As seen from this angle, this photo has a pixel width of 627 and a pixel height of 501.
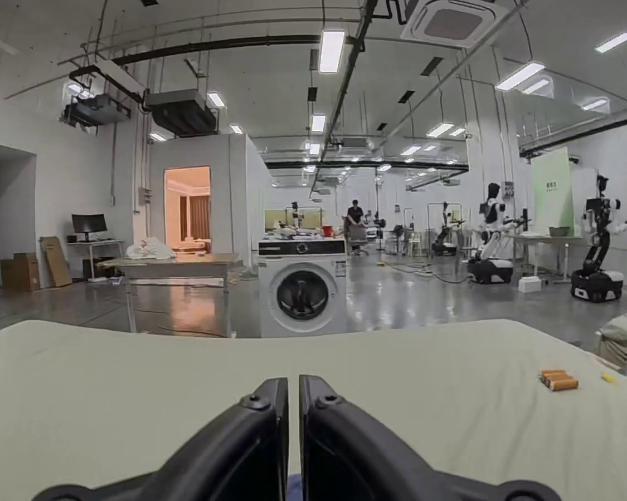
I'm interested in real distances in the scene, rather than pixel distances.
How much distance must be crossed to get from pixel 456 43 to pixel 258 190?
564.4 centimetres

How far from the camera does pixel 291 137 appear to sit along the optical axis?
929.5 centimetres

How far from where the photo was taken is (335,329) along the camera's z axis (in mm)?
2086

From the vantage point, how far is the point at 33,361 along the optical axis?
63.8cm

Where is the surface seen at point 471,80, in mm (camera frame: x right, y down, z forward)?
(3674, -3860, 6020)

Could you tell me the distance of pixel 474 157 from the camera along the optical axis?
6.47 metres

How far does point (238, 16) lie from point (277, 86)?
128.17 inches

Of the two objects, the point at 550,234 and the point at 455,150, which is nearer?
the point at 550,234

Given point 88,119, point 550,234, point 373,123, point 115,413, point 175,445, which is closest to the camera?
point 175,445

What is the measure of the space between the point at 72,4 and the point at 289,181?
6.58m

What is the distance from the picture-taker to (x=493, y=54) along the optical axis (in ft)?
19.33

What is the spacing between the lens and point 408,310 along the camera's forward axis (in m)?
3.35

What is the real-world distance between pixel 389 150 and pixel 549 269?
5.29 m

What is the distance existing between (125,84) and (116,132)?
2104 millimetres

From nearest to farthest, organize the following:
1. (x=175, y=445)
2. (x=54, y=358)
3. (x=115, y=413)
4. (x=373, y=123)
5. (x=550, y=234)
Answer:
(x=175, y=445), (x=115, y=413), (x=54, y=358), (x=550, y=234), (x=373, y=123)

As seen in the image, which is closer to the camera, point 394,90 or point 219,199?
point 219,199

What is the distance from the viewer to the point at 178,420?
522 mm

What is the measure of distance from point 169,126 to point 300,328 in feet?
18.32

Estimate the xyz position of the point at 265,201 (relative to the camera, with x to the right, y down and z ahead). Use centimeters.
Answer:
(-121.5, -124.0, 792.2)

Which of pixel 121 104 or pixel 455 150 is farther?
pixel 455 150

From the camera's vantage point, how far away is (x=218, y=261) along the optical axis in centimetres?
199.1

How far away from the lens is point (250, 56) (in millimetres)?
6677

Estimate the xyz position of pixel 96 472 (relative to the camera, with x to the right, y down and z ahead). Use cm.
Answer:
(-32.9, 34.8, 33.1)
